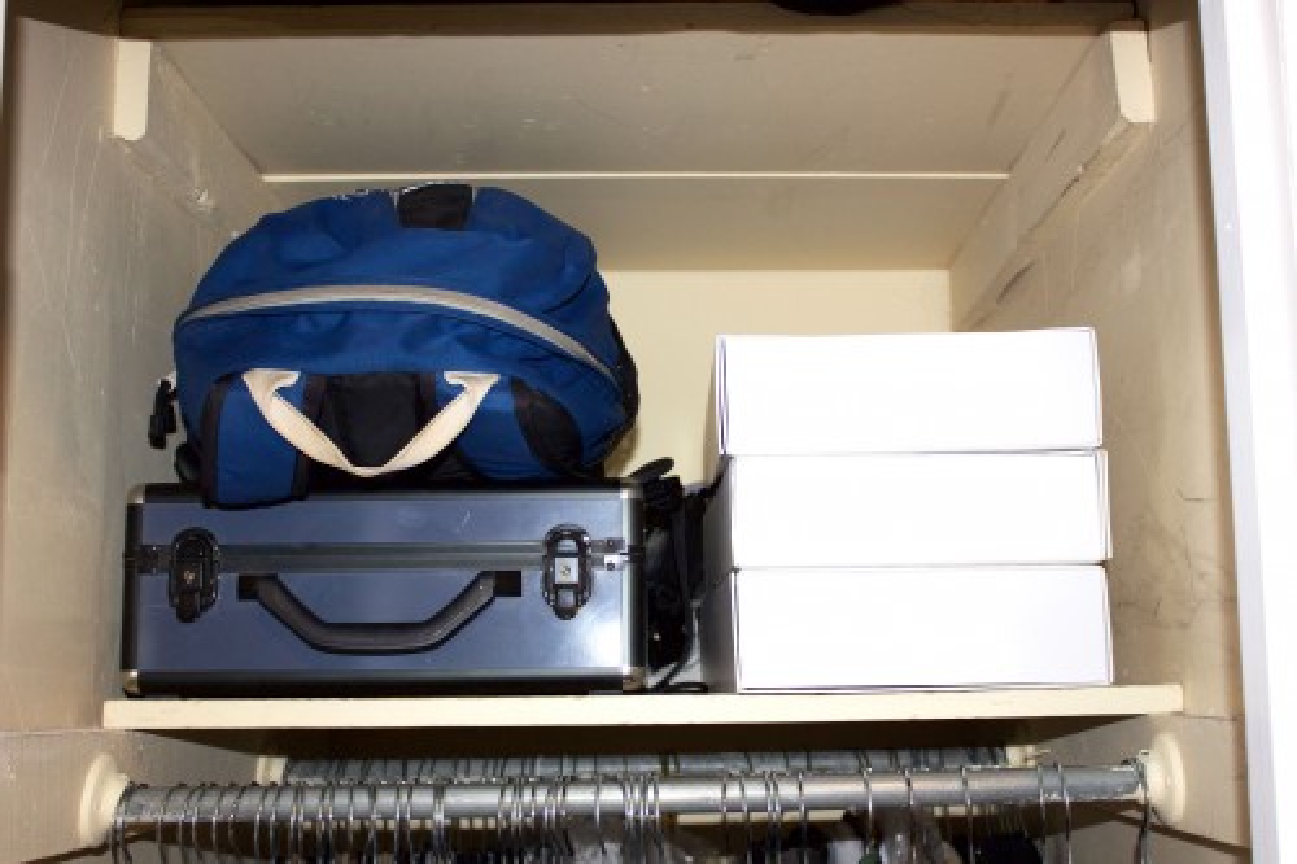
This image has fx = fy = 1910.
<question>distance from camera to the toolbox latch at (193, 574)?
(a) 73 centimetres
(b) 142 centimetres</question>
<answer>(b)</answer>
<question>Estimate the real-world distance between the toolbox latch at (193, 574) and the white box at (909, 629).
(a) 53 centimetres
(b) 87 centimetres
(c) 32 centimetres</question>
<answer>(a)</answer>
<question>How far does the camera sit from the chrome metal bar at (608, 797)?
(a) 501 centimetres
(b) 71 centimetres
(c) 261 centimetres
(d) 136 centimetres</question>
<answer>(d)</answer>
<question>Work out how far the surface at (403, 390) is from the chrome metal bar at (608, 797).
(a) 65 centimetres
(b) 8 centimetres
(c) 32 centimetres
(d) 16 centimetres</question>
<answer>(c)</answer>
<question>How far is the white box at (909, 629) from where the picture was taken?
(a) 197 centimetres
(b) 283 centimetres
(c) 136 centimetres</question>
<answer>(c)</answer>
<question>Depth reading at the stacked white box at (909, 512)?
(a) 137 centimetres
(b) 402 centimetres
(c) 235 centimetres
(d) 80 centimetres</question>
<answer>(a)</answer>
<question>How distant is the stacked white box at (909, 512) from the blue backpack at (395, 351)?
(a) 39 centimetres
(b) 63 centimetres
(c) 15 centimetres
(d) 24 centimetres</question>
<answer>(a)</answer>
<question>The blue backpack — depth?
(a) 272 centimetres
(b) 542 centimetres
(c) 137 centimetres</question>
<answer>(c)</answer>
